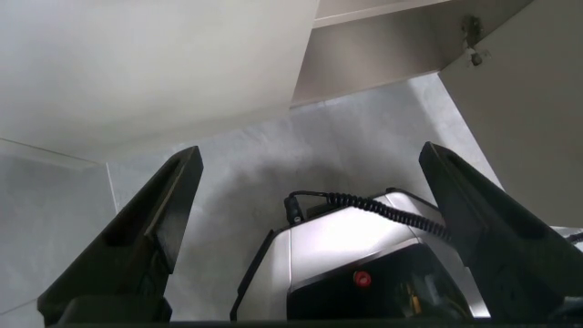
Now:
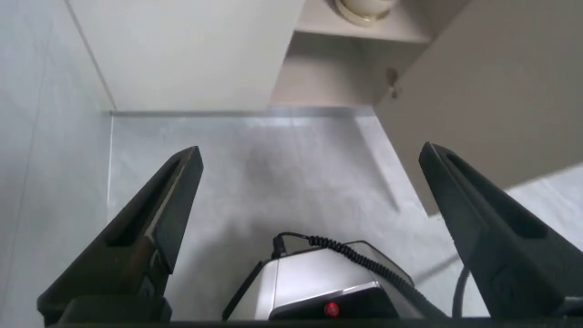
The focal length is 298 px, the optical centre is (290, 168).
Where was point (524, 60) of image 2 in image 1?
out of view
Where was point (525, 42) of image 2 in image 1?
out of view
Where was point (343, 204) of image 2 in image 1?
hidden
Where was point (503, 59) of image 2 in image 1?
out of view
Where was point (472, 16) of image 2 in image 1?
out of view
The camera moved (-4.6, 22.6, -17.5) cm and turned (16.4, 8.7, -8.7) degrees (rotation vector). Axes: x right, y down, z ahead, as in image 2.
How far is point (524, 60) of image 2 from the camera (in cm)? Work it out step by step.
Same point in image 1: out of view, so can't triangulate
Depth ≈ 58.7 cm
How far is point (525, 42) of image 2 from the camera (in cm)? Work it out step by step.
Same point in image 1: out of view, so can't triangulate
Depth ≈ 58.0 cm
